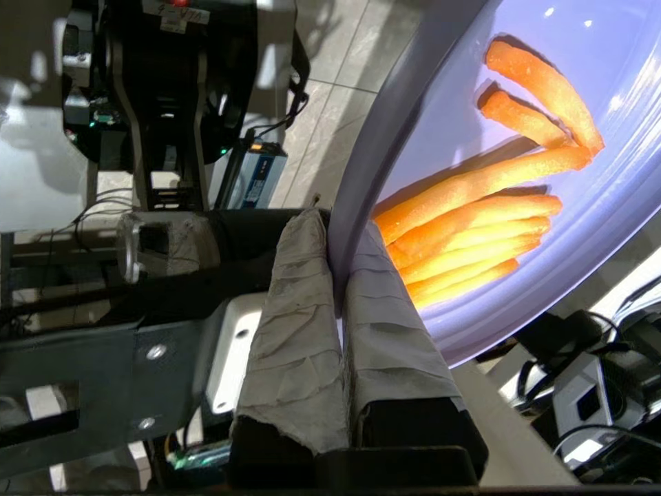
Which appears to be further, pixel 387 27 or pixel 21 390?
pixel 387 27

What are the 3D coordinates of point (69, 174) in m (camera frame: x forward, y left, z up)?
(0.767, 0.467, 0.132)

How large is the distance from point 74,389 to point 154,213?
0.334m

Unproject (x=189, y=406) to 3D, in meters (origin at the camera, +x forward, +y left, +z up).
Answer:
(0.369, 0.120, -0.134)

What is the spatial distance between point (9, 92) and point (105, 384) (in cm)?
57.9

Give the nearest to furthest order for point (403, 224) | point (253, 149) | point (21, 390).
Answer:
point (403, 224), point (21, 390), point (253, 149)

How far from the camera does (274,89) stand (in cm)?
85.5

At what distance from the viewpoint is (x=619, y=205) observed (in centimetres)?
20.7

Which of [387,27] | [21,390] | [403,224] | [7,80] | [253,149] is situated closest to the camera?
[403,224]

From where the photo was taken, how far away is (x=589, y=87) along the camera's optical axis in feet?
0.526

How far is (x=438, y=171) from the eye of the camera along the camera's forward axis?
15.0cm

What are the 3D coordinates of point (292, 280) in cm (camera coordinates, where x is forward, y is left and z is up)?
(10.5, 0.9, -0.8)

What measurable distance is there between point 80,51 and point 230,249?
0.502 meters

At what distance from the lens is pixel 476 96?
0.137 metres

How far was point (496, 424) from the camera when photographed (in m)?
0.325

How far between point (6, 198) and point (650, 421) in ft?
3.158

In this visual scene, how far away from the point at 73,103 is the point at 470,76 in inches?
30.46

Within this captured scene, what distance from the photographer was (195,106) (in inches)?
31.83

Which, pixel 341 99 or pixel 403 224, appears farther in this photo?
pixel 341 99

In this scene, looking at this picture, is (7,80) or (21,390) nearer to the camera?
(21,390)

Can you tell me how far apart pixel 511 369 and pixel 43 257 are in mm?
1078

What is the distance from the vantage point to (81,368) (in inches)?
10.91

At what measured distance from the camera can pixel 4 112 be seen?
65.2cm
